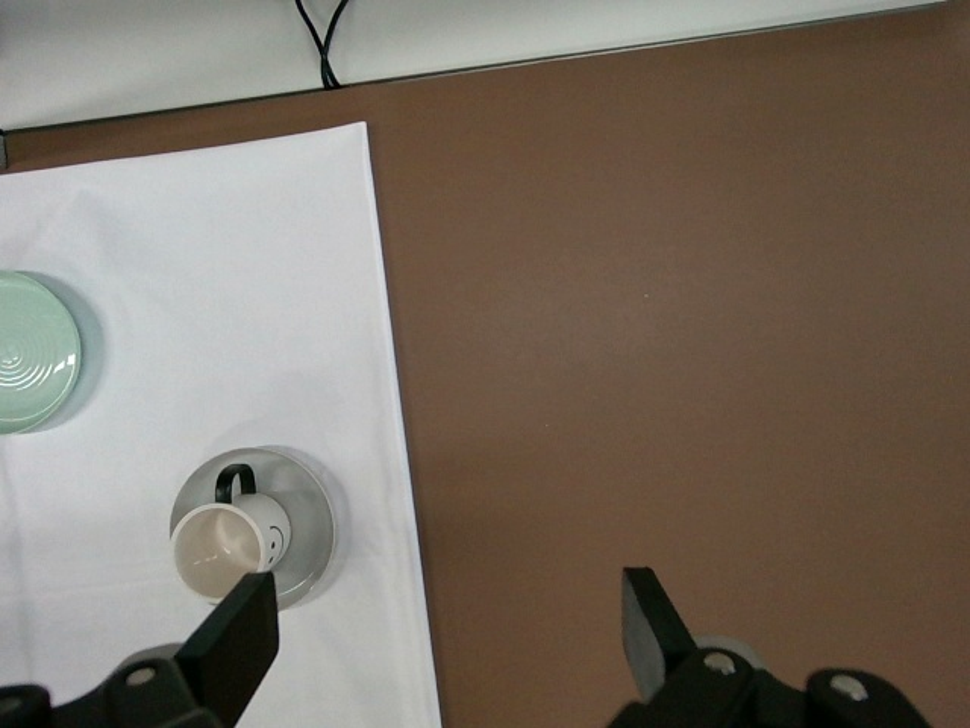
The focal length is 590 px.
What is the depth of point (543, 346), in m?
0.644
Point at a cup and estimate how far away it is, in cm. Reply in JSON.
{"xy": [228, 539], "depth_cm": 61.9}
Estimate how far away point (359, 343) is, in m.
0.652
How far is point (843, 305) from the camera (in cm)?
63.2
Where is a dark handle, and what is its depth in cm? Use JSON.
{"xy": [247, 481], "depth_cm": 62.7}
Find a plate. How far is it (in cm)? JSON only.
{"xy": [38, 329], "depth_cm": 65.0}
